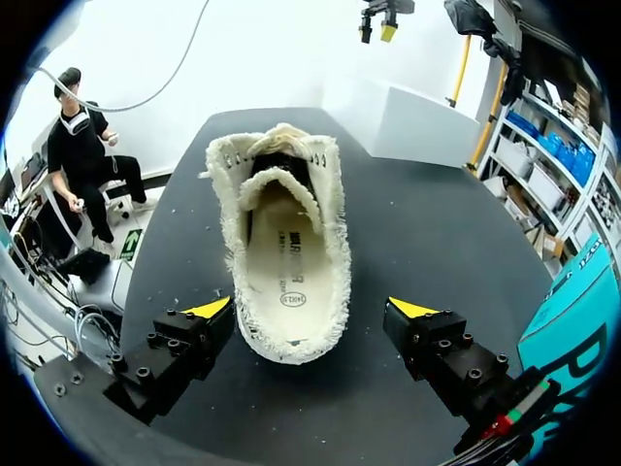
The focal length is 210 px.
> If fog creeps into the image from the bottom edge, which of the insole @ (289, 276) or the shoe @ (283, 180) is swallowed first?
the insole
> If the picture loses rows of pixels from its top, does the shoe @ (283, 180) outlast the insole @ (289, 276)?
no
